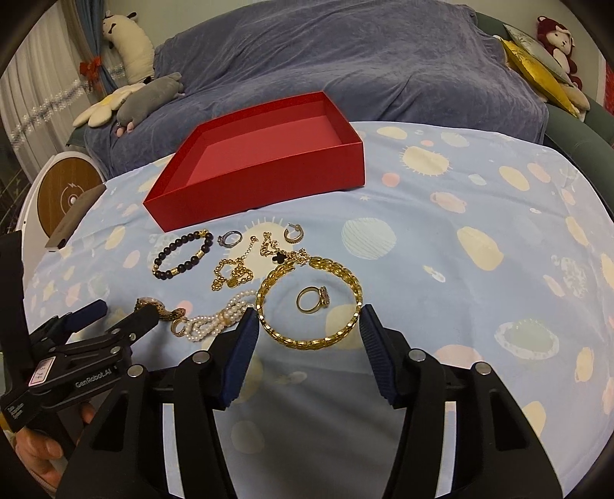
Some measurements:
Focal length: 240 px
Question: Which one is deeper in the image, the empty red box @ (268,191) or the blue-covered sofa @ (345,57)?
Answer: The blue-covered sofa sits farther back.

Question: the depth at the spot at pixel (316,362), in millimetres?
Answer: About 138 mm from the camera.

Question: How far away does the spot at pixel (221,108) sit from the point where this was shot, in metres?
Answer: The spot at pixel (221,108) sits about 0.719 m away.

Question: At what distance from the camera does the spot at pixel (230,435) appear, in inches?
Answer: Its depth is about 4.3 in.

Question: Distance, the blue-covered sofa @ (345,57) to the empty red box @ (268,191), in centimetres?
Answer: Best guess: 99.2 cm.

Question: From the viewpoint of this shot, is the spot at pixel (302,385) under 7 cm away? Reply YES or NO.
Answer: NO.

